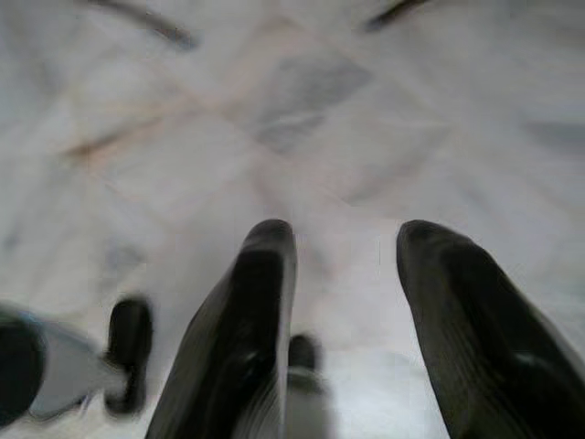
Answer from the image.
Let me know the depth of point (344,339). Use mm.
Close to 611 mm.
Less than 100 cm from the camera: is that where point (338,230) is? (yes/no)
Yes
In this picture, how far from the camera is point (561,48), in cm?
79.1 cm from the camera.
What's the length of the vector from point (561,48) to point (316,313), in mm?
Around 769 mm, point to point.
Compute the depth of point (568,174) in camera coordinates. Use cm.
75.1 cm from the camera.
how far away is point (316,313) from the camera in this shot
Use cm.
Depth: 62.8 cm.
